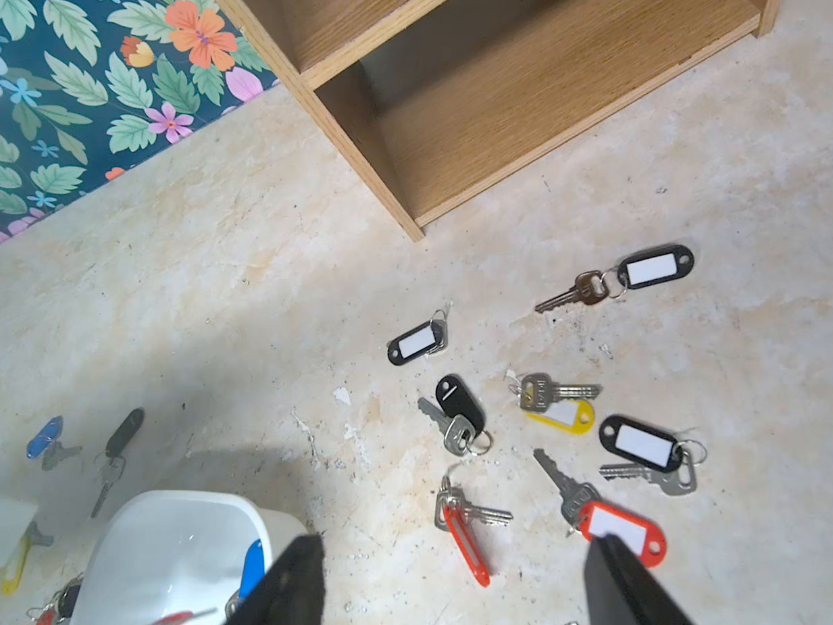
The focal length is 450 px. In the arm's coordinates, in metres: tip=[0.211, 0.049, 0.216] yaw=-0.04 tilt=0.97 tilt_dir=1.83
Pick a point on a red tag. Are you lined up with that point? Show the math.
Red tag: at (603, 521)
Spot straight below the gripper: (579, 544)
Gap right in the picture ≈ 0.016 m
Gap up in the picture ≈ 0.013 m
Picture right, in the arm's axes = (cos(yaw), sin(yaw)) = (cos(-0.04), sin(-0.04)) = (0.999, -0.040)
Picture up, in the arm's axes = (-sin(yaw), cos(yaw)) = (0.040, 0.999)
Move = gap right × picture right + gap up × picture up = 0.016 × (0.999, -0.040) + 0.013 × (0.040, 0.999) = (0.017, 0.012) m
Target = tip + move = (0.211, 0.049) + (0.017, 0.012) = (0.228, 0.061) m
Length of the move = √(0.017² + 0.012²) = 0.021 m
Lined up (within 0.02 m)? 0.021 ≥ 0.02, so no
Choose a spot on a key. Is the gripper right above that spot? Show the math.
Key: at (590, 290)
Spot straight below the gripper: (579, 544)
Gap right in the picture ≈ 0.025 m
Gap up in the picture ≈ 0.153 m
Picture right, in the arm's axes = (cos(yaw), sin(yaw)) = (cos(-0.04), sin(-0.04)) = (0.999, -0.040)
Picture up, in the arm's axes = (-sin(yaw), cos(yaw)) = (0.040, 0.999)
Move = gap right × picture right + gap up × picture up = 0.025 × (0.999, -0.040) + 0.153 × (0.040, 0.999) = (0.031, 0.152) m
Target = tip + move = (0.211, 0.049) + (0.031, 0.152) = (0.242, 0.201) m
Length of the move = √(0.031² + 0.152²) = 0.155 m
Lined up (within 0.02 m)? 0.155 ≥ 0.02, so no
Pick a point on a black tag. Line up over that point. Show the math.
Black tag: at (639, 442)
Spot straight below the gripper: (579, 544)
Gap right in the picture ≈ 0.042 m
Gap up in the picture ≈ 0.054 m
Picture right, in the arm's axes = (cos(yaw), sin(yaw)) = (cos(-0.04), sin(-0.04)) = (0.999, -0.040)
Picture up, in the arm's axes = (-sin(yaw), cos(yaw)) = (0.040, 0.999)
Move = gap right × picture right + gap up × picture up = 0.042 × (0.999, -0.040) + 0.054 × (0.040, 0.999) = (0.044, 0.052) m
Target = tip + move = (0.211, 0.049) + (0.044, 0.052) = (0.255, 0.101) m
Length of the move = √(0.044² + 0.052²) = 0.068 m
Lined up to begin with (within 0.02 m)? 0.068 ≥ 0.02, so no
